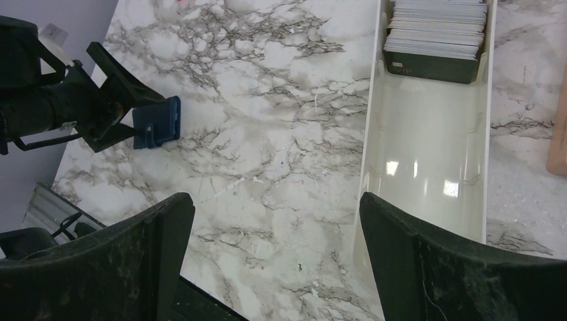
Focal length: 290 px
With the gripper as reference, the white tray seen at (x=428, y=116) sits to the right.
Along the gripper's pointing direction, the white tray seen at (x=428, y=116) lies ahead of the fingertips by 165 mm.
